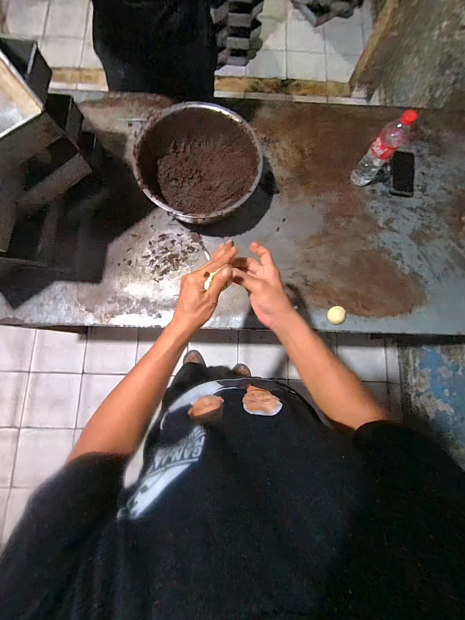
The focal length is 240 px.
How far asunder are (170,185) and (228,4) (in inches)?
67.12

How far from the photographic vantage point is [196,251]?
74.5 centimetres

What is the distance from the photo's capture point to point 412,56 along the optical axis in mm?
1366

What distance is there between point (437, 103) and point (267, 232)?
4.247ft

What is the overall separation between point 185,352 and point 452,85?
1.906 meters

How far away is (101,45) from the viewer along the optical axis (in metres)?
0.757

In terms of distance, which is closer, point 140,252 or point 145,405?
point 145,405

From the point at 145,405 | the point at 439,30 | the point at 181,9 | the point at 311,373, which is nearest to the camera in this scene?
the point at 145,405

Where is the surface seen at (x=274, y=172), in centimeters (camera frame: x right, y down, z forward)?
(14.0, -46.0, 80.2)

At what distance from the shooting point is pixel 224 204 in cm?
70.0

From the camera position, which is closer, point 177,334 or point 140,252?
point 177,334

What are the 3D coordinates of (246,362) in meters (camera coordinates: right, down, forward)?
(0.087, 0.322, 1.478)

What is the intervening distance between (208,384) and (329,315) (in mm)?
449

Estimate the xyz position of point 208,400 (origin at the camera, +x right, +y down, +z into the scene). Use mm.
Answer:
(-38, 146, 387)

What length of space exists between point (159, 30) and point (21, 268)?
2.677ft

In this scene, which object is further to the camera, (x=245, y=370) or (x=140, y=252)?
(x=245, y=370)

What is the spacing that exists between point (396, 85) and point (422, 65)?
0.676ft

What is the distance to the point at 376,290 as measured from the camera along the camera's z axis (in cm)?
74.5

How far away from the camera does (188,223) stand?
0.756 meters

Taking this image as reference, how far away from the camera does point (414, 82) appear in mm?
1360

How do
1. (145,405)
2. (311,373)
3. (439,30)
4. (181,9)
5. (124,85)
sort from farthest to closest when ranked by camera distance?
(439,30)
(124,85)
(181,9)
(311,373)
(145,405)

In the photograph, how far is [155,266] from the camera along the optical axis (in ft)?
2.412

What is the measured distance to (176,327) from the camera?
14.90 inches
